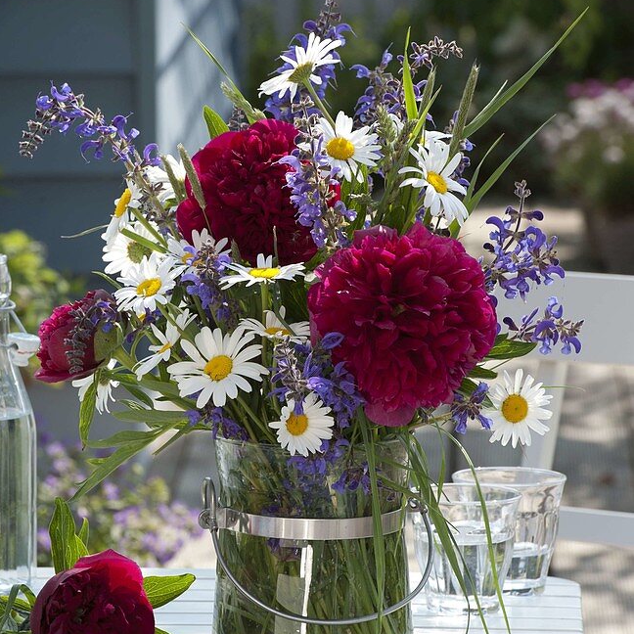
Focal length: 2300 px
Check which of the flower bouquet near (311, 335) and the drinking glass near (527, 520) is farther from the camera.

drinking glass

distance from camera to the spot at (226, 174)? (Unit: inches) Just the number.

61.4

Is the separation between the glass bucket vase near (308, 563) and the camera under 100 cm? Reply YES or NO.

NO

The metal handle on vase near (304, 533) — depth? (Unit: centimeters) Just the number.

156.3

